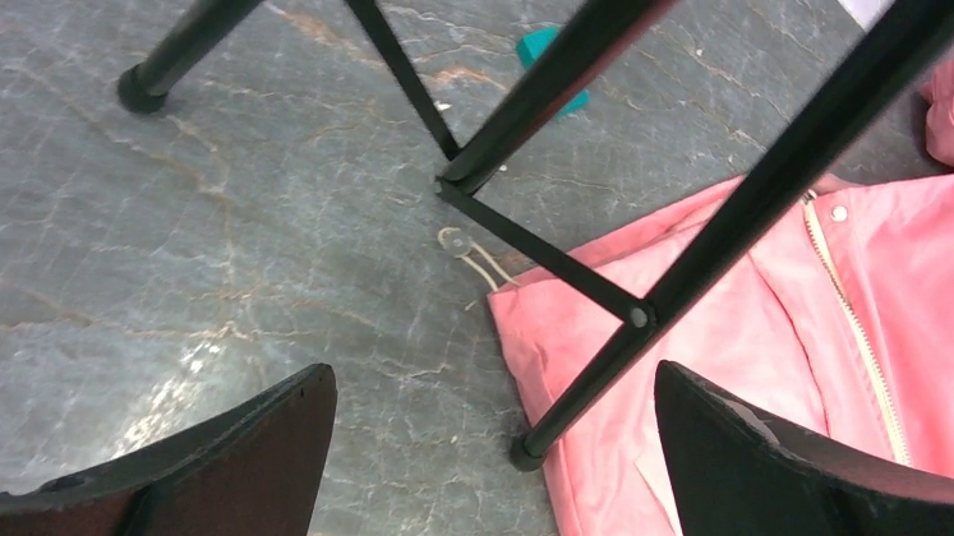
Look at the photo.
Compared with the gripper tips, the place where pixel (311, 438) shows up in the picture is lower.
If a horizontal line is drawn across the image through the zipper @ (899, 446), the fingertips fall above it.
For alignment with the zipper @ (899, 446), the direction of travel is right.
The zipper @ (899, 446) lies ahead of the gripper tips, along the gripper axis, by 8.9 centimeters.
